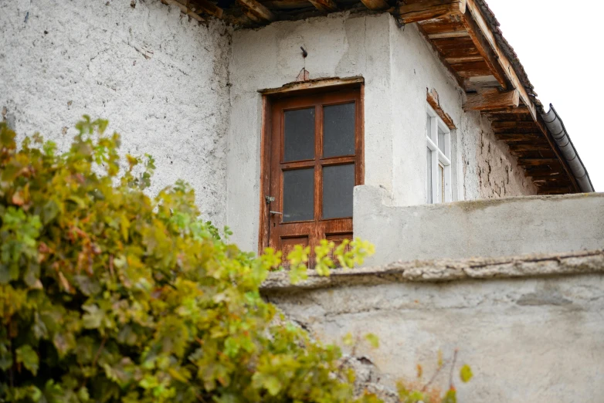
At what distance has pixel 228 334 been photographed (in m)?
3.41

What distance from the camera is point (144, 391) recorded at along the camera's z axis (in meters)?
3.28

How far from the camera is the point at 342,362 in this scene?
4.15 meters

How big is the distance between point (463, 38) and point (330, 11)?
4.85 feet

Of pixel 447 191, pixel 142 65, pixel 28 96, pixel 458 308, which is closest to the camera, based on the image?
pixel 458 308

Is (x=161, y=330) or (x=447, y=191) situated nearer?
(x=161, y=330)

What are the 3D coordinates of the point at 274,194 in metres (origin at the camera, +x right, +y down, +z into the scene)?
(-0.26, -0.07, 7.48)

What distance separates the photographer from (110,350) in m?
3.31

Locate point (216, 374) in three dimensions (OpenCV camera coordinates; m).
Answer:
(-0.35, 0.71, 3.26)

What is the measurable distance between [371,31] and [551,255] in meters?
3.66

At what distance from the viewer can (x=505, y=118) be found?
10.6 meters

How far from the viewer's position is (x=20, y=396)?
316 centimetres

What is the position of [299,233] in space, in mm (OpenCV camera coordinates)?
(-25, 294, 7246)

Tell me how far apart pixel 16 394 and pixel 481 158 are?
322 inches

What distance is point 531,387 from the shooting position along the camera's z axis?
413 centimetres

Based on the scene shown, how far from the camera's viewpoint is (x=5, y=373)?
328 cm

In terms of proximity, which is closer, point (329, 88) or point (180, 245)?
point (180, 245)

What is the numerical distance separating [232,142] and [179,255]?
4.23m

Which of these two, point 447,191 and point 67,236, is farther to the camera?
point 447,191

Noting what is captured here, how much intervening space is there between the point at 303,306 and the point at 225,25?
4.14 meters

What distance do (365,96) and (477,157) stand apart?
11.4ft

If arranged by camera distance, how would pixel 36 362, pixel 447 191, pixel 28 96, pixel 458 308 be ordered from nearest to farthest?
pixel 36 362, pixel 458 308, pixel 28 96, pixel 447 191

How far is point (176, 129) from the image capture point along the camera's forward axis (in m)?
7.00
